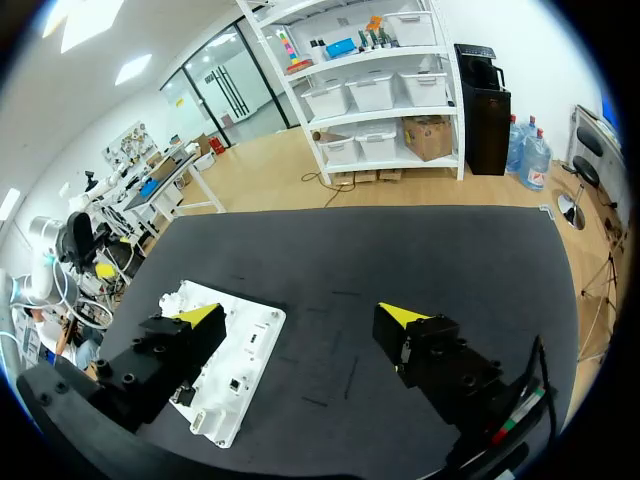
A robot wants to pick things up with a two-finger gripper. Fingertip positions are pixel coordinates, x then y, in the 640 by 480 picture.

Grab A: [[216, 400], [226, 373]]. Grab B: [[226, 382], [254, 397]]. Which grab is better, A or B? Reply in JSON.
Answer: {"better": "B", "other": "misses"}

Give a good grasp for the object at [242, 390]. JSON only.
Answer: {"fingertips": [[226, 375], [259, 395]]}

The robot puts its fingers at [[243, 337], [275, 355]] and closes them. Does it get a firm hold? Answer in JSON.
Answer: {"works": true}

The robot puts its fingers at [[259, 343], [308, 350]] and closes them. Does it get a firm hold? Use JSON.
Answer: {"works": false, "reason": "finger_hits_object"}

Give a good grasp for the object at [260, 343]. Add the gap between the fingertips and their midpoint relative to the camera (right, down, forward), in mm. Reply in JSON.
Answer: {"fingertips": [[241, 336], [283, 346]], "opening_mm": 77, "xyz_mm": [-69, 154, 273]}

